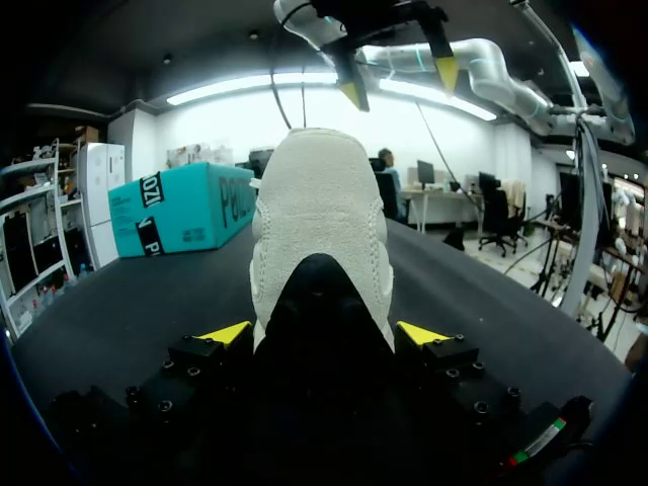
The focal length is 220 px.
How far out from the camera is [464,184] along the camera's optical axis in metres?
3.416

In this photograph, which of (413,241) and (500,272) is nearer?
(500,272)

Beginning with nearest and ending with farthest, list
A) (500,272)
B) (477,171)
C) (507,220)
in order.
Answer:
(500,272), (507,220), (477,171)

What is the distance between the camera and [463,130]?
312.5 centimetres

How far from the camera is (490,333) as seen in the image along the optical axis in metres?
0.116

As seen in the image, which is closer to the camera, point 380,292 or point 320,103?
point 380,292

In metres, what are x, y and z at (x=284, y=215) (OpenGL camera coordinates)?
(-0.015, 0.012, -0.075)

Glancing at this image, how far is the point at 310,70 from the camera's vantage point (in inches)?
84.93

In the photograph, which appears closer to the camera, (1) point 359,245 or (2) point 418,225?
(1) point 359,245

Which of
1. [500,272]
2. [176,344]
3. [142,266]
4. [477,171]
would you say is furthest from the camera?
[477,171]

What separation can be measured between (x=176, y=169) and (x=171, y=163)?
3.593 m

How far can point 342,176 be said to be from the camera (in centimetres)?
7.7

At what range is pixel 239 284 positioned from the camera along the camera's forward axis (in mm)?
223

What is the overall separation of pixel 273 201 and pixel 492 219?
144.18 inches

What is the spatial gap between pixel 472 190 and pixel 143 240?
443.2 centimetres

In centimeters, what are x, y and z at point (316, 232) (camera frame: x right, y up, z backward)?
(-0.3, 0.6, -7.4)

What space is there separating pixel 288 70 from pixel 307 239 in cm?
319.4

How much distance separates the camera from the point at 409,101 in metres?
2.899

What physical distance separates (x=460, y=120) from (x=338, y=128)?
8.449 feet

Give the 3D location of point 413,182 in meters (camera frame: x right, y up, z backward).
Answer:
(1.482, 1.094, -3.234)

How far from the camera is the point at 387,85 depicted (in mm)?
2530

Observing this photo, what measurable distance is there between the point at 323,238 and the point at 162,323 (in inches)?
6.84

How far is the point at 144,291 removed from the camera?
0.193 m
